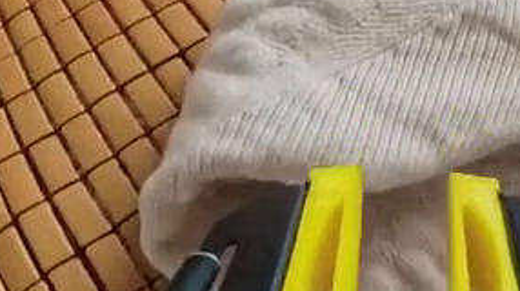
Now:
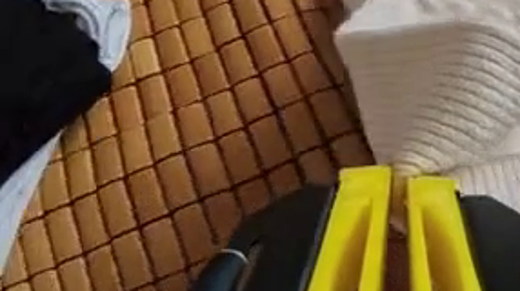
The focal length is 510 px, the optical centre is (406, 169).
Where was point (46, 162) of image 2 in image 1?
out of view
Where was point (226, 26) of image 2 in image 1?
out of view
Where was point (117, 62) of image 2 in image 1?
out of view
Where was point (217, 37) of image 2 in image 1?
out of view
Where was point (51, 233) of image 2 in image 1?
out of view
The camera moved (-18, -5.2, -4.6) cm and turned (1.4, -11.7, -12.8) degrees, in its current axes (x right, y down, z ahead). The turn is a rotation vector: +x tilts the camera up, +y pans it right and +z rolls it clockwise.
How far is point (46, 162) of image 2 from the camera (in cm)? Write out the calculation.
In image 1: out of view, so can't triangulate
Estimated depth ≈ 34.3 cm
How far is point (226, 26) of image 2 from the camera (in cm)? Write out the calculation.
In image 1: out of view, so can't triangulate
Estimated depth ≈ 40.6 cm
